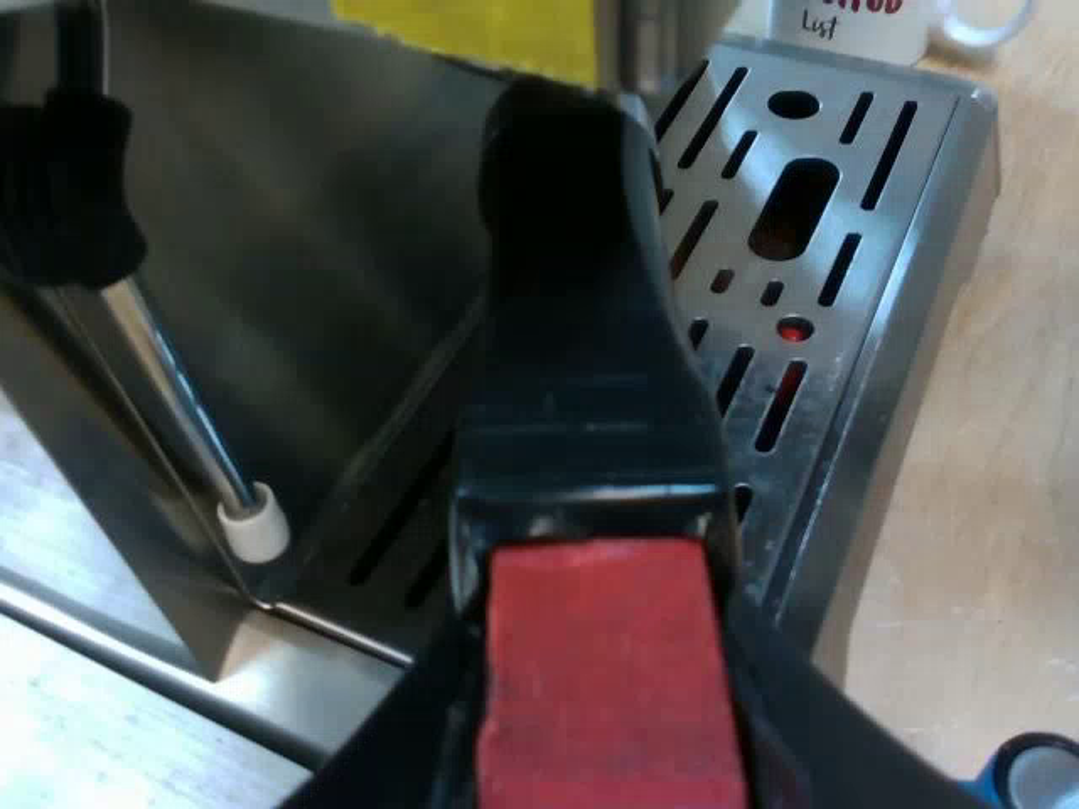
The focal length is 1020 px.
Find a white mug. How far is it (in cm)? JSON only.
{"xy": [874, 29], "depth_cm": 46.6}
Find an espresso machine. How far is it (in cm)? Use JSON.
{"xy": [245, 378], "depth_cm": 22.1}
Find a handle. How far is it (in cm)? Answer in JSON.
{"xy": [971, 37], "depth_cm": 48.2}
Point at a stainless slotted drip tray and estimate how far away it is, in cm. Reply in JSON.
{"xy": [830, 184], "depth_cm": 35.4}
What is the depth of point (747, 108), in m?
0.38
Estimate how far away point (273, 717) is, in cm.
23.6
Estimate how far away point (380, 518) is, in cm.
26.6
